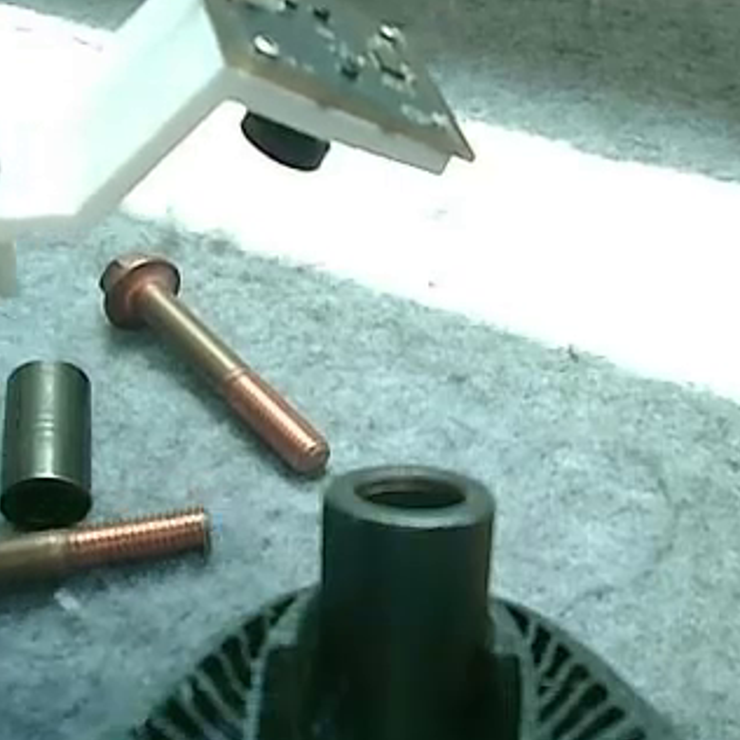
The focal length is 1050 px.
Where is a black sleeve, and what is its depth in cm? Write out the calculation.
Pixel: (403, 563)
Edges: (319, 638), (494, 653)
Size in pixels = √((494 − 319)² + (653 − 638)²) = 176 px
Physical size ≈ 2.0 cm
Depth = focal length × physical size / size in pixels = 1050 × 2.0 / 176 = 11.9 cm
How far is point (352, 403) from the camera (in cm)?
25.3
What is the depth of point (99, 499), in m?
0.230
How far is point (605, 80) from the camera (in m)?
0.360
